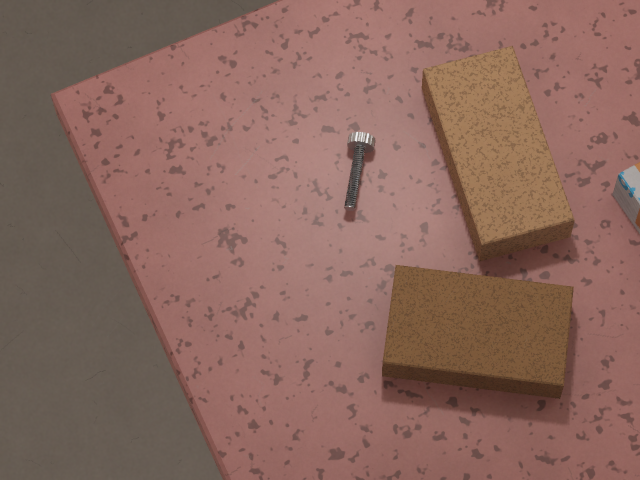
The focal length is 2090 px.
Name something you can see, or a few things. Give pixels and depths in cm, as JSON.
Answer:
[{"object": "box", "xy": [497, 153], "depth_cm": 106.6}]

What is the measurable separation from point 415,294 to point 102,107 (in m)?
0.201

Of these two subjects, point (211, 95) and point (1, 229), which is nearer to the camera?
point (211, 95)

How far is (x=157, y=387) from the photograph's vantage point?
6.095 ft

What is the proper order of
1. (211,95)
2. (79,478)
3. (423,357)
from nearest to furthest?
(423,357), (211,95), (79,478)

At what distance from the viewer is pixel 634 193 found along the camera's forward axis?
1.052 meters

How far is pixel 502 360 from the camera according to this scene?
40.41 inches

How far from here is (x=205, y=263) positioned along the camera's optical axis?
107.2cm

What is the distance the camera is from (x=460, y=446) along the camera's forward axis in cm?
103.3

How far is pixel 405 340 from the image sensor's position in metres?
1.031

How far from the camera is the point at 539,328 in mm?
1032

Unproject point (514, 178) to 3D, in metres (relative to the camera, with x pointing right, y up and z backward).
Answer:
(0.099, 0.031, -1.061)

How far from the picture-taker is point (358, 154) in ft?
3.552

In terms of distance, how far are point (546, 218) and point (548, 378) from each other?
0.084 m

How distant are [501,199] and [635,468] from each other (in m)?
0.150

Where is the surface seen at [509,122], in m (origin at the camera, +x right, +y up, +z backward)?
(0.097, 0.060, -1.073)

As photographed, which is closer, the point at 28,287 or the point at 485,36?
the point at 485,36

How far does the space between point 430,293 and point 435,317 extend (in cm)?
1.3
